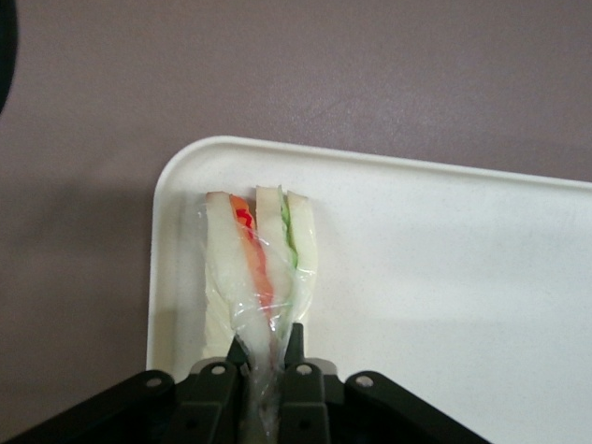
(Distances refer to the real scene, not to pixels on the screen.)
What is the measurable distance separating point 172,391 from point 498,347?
196 millimetres

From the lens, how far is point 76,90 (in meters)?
0.17

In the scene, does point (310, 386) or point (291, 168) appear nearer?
point (310, 386)

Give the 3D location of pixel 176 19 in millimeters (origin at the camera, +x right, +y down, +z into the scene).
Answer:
(-57, -96, 173)

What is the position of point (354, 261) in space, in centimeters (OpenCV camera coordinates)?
(3.2, 2.2, 19.9)

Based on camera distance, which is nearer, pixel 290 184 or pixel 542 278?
pixel 290 184

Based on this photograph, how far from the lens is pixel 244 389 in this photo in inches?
4.96

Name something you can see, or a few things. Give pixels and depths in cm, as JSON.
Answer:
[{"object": "sandwich", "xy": [259, 268], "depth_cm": 15.2}]

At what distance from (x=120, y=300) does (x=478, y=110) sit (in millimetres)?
218

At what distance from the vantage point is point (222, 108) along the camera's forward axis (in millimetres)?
182

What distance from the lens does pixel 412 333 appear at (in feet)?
0.69

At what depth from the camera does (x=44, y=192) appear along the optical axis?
0.586 ft

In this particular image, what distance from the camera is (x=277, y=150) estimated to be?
183 millimetres

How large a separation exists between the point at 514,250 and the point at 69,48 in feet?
0.84

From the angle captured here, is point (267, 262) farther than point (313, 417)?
Yes

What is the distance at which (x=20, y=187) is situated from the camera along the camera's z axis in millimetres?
177

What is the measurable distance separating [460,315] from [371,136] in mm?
117

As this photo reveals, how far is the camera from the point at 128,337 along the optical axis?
0.20 metres
